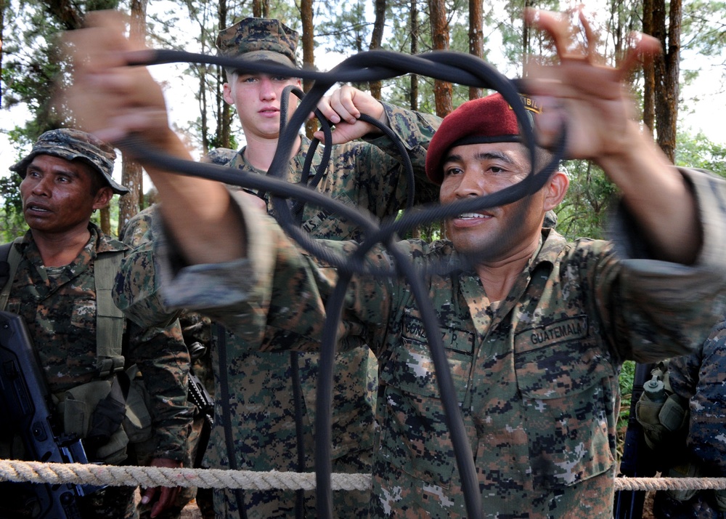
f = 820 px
What distance separates the camouflage patrol cap at (x=74, y=151) from the camera?
A) 4.0 m
B) 2.2 m
B)
